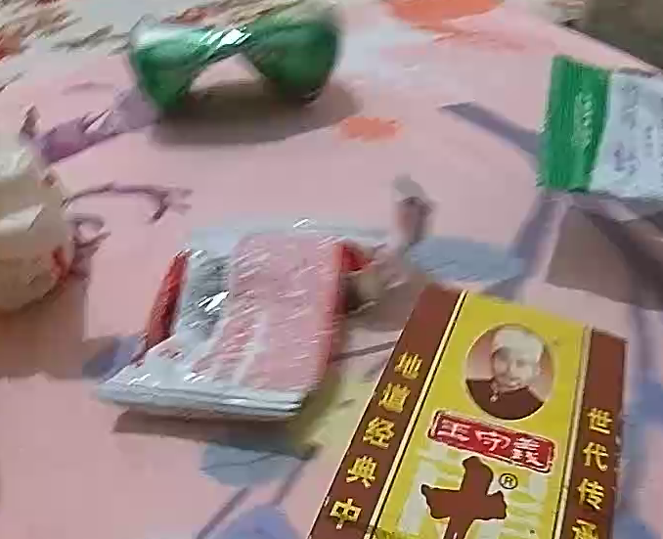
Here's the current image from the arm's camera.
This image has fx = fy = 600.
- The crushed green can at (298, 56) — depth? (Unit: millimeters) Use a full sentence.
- Relative to the camera, the crushed green can at (298, 56) sits at a depth of 284 millimetres.
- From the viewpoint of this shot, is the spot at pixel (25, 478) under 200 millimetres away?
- Yes
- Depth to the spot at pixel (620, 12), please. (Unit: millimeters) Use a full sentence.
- The camera's distance to the spot at pixel (620, 12) comes out to 624 millimetres.
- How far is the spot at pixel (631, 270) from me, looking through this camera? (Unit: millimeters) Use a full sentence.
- Looking through the camera, the spot at pixel (631, 270) is about 217 millimetres away.
